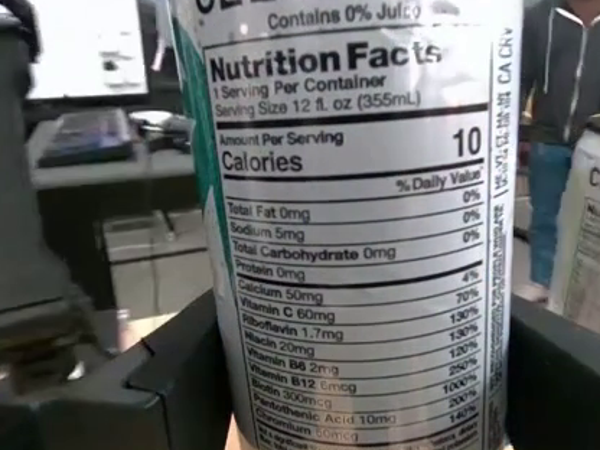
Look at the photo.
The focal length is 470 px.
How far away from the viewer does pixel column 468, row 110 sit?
6.3 cm
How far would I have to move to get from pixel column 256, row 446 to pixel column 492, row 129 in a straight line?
6.5 cm
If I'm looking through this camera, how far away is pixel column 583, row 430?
6.7 cm
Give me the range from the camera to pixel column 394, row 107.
6.1 cm
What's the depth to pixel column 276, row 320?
7.2 cm
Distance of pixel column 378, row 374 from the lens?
7.0 cm
